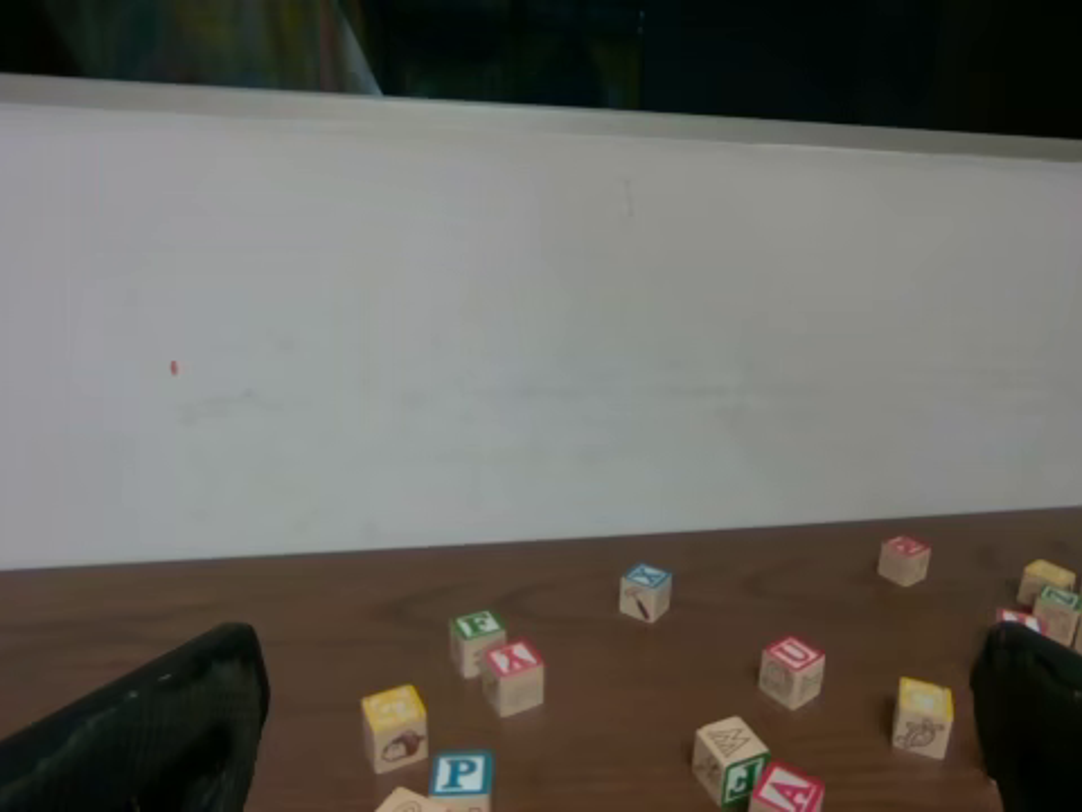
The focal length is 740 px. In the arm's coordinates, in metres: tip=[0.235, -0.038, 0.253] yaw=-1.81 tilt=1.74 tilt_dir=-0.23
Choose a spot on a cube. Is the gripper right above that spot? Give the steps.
Cube: pixel (395, 713)
Where the gripper would land: below the image
Error right in the image: about -0.109 m
Error up in the image: about 0.264 m
Image right, in the arm's axes = (cos(yaw), sin(yaw)) = (cos(-1.81), sin(-1.81)) = (-0.237, -0.972)
Image up, in the arm's axes = (-sin(yaw), cos(yaw)) = (0.972, -0.237)
Move = error right * image right + error up * image up = -0.109 * (-0.237, -0.972) + 0.264 * (0.972, -0.237) = (0.282, 0.043) m
New position = tip + move = (0.235, -0.038) + (0.282, 0.043) = (0.517, 0.005) m
Distance to move = sqrt(0.282^2 + 0.043^2) = 0.285 m
Lined up (within 0.02 m)? 0.285 >= 0.02, so no
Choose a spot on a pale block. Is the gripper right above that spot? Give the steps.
Pale block: pixel (510, 662)
Where the gripper would land: below the image
Error right in the image: about -0.050 m
Error up in the image: about 0.314 m
Image right, in the arm's axes = (cos(yaw), sin(yaw)) = (cos(-1.81), sin(-1.81)) = (-0.237, -0.972)
Image up, in the arm's axes = (-sin(yaw), cos(yaw)) = (0.972, -0.237)
Move = error right * image right + error up * image up = -0.050 * (-0.237, -0.972) + 0.314 * (0.972, -0.237) = (0.317, -0.026) m
New position = tip + move = (0.235, -0.038) + (0.317, -0.026) = (0.552, -0.064) m
Distance to move = sqrt(0.317^2 + (-0.026)^2) = 0.318 m
Lined up (within 0.02 m)? 0.318 >= 0.02, so no
